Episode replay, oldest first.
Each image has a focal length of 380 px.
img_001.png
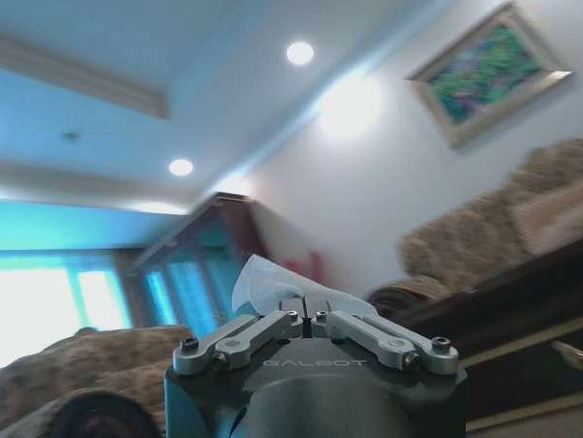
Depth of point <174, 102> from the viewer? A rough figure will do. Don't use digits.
two hundred eighty-seven centimetres
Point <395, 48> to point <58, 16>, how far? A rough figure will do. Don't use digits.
two hundred thirty-two centimetres
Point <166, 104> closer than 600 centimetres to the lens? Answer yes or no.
yes
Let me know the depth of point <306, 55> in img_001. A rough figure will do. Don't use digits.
two hundred ninety-three centimetres
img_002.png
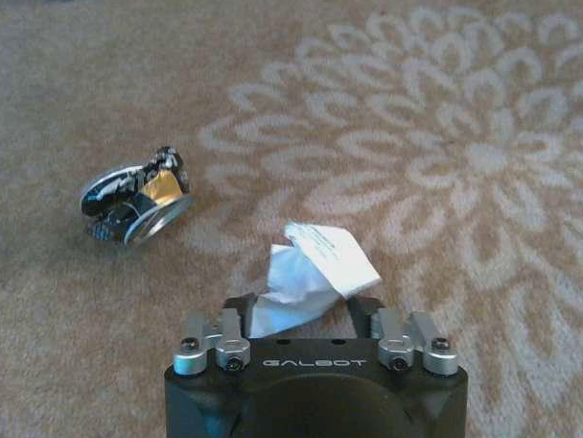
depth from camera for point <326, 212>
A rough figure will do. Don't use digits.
twenty-seven centimetres
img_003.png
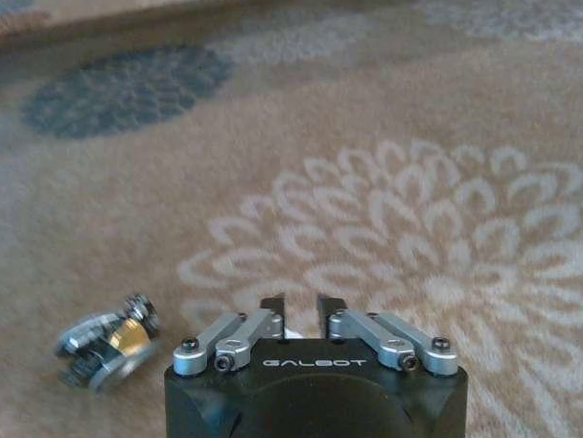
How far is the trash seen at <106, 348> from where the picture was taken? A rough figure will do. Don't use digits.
twenty-four centimetres
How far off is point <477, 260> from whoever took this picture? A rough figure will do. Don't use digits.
thirty-two centimetres
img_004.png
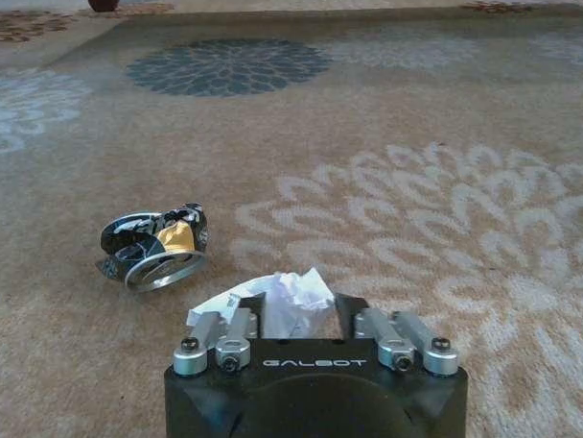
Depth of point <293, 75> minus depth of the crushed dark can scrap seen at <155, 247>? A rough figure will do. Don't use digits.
forty-one centimetres
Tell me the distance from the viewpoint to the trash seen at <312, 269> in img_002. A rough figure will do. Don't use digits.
twenty-one centimetres
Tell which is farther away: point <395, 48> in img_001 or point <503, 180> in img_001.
point <395, 48> in img_001
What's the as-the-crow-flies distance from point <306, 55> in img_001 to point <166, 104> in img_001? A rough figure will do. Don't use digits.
one hundred sixteen centimetres
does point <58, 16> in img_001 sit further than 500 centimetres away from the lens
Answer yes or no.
no
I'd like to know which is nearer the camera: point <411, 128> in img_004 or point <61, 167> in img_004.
point <61, 167> in img_004
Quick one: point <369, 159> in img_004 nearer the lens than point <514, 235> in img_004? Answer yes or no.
no
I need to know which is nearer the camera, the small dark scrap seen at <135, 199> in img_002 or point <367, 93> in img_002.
the small dark scrap seen at <135, 199> in img_002
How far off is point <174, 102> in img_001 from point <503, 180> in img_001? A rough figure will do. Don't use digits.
two hundred forty-two centimetres
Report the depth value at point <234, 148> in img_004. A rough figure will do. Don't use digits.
forty-three centimetres
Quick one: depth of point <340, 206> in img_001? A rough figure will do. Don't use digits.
three hundred fifteen centimetres
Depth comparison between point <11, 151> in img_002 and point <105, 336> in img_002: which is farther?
point <11, 151> in img_002
